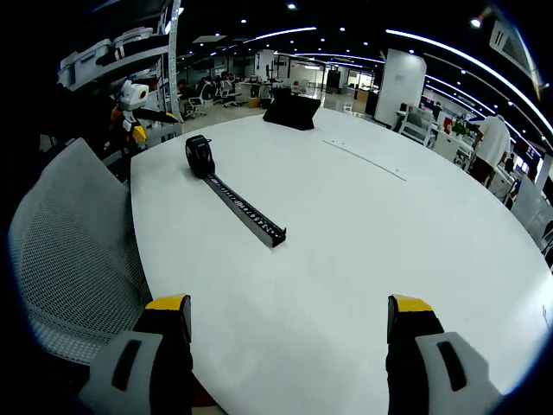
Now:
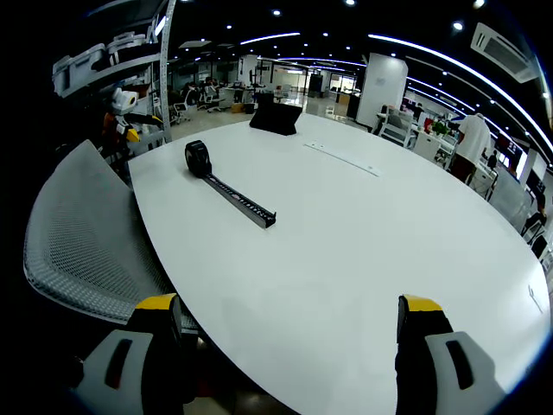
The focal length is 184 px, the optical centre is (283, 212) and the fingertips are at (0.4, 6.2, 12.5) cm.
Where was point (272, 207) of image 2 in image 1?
[281, 222]
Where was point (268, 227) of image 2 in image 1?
[275, 246]
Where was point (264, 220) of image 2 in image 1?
[271, 238]
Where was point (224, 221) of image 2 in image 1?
[223, 235]
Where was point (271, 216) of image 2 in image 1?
[280, 233]
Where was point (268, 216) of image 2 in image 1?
[276, 232]
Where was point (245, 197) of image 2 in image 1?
[250, 205]
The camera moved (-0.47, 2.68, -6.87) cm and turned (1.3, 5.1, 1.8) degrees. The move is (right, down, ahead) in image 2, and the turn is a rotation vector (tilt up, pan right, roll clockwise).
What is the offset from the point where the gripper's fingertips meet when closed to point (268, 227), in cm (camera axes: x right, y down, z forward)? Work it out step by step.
Match in image 1: (275, 246)
Lens distortion: small
Without the rotation = (275, 246) rotated by (-1.3, -5.1, -1.8) degrees = (260, 251)
Parallax in y = 251 - 227 = 24 px
Pixels from centre = 251 - 212 = 39 px
Depth = (focal length × move down - pixels from centre × move ahead) / parallax = (184 × 2.68 - 39 × (-6.87)) / 24 = (493.12 - (-267.93)) / 24 = 761.05 / 24 = 31.7 cm
Right of the camera = (x - centre x) × depth / focal length = (268 - 283) × 31.7 / 184 = -2.6 cm
Down from the camera = (y - centre y) × depth / focal length = (227 - 212) × 31.7 / 184 = 2.6 cm
From the fingertips = (right, down, depth) - fingertips = (-2.6, 2.6, 31.7) - (0.4, 6.2, 12.5) = (-3.0, -3.6, 19.2) cm
Is that point where the fingertips would close? no
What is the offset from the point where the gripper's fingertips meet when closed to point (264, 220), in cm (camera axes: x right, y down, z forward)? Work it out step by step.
Match in image 1: (271, 238)
Lens distortion: small
Without the rotation = (271, 238) rotated by (-1.3, -5.1, -1.8) degrees = (255, 243)
Parallax in y = 243 - 220 = 23 px
Pixels from centre = 243 - 212 = 31 px
Depth = (focal length × move down - pixels from centre × move ahead) / parallax = (184 × 2.68 - 31 × (-6.87)) / 23 = (493.12 - (-212.97)) / 23 = 706.09 / 23 = 30.7 cm
Right of the camera ≈ -3.2 cm
Down from the camera ≈ 1.5 cm
From the fingertips = (right, down, depth) - fingertips = (-3.2, 1.5, 30.7) - (0.4, 6.2, 12.5) = (-3.6, -4.7, 18.2) cm
Is that point where the fingertips would close? no
